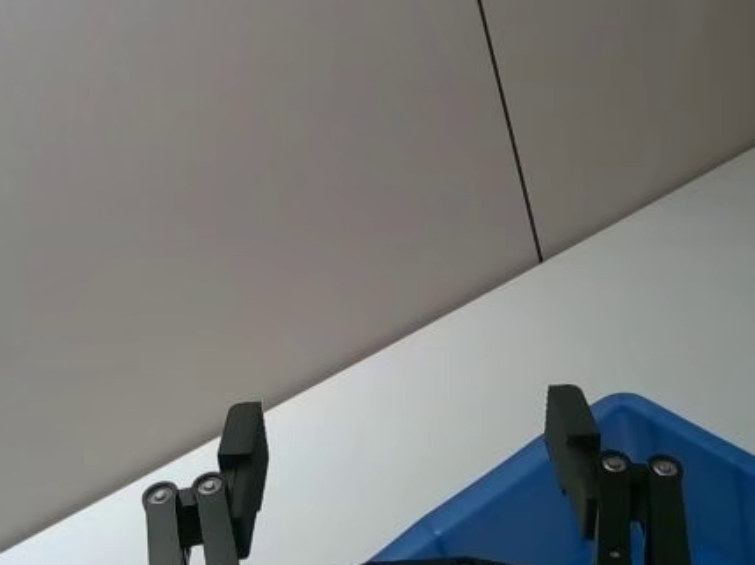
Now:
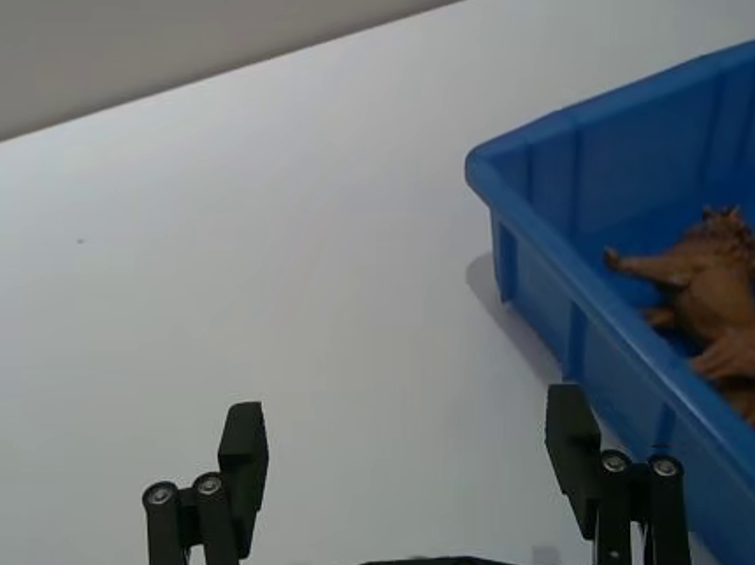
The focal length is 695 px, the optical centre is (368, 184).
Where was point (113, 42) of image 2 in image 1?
[33, 478]
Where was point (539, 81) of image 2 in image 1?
[434, 447]
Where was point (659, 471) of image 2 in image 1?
on the gripper
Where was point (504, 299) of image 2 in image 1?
out of view
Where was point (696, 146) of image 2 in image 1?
[561, 521]
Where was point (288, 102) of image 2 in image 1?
hidden
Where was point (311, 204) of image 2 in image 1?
out of view
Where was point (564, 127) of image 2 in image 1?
[416, 550]
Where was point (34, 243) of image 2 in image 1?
out of view
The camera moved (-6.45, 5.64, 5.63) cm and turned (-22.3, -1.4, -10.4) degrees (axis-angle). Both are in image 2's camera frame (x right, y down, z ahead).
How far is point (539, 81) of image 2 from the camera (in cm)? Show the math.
Match in image 1: (434, 447)
Lens distortion: small
Corrected for the turn = (434, 447) rotated by (22.3, 1.4, 10.4) degrees = (425, 175)
Parallax in x = 425 − 539 = -114 px
Pixels from centre = 425 − 368 = 57 px
Depth = (focal length × move right − pixels from centre × move ahead) / parallax = (695 × (-6.45) − 57 × 5.63) / (-114) = (-4482.75 − 320.91) / (-114) = -4803.66 / (-114) = 42.1 cm
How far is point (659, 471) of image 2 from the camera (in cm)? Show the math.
Match in image 1: it moves with the camera, so can't triangulate
Depth by eye ≈ 15.0 cm
